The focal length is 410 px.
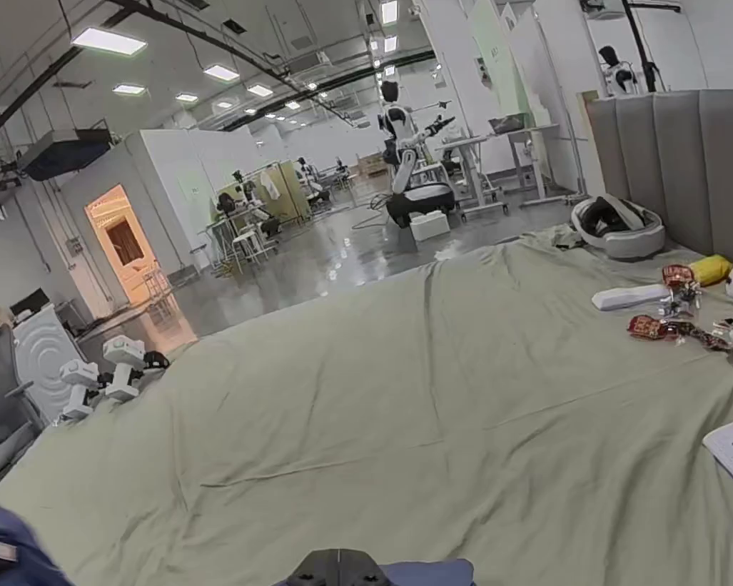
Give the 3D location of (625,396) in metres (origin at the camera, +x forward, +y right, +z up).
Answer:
(0.443, 0.334, -0.113)

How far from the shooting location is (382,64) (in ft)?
23.279

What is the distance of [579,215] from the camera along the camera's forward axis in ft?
3.252

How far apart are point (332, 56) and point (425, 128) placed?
455.3cm

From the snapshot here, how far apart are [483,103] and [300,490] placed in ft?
20.319

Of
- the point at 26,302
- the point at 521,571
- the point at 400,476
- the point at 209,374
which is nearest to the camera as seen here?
the point at 521,571

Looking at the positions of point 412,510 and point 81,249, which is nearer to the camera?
point 412,510

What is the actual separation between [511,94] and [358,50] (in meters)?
4.732

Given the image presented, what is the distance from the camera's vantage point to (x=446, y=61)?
18.087ft

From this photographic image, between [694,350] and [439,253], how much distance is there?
2767mm

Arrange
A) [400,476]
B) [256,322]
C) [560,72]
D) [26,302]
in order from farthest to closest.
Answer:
[26,302]
[560,72]
[256,322]
[400,476]

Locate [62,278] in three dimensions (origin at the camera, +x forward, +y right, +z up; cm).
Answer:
(646.2, -579.7, 59.9)

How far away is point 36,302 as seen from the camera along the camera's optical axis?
19.549ft

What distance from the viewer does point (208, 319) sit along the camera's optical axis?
389.0 centimetres

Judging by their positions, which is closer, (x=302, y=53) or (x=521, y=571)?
(x=521, y=571)

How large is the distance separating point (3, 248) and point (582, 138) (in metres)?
8.773

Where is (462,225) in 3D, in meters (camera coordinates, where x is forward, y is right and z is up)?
(3.843, 0.908, 0.662)

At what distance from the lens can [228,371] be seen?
0.939 meters

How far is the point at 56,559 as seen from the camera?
434 mm

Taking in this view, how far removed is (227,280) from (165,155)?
3.228 metres

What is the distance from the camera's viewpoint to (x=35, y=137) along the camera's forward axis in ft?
18.480

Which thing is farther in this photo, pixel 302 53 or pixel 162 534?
pixel 302 53

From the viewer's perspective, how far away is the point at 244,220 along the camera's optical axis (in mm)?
6860
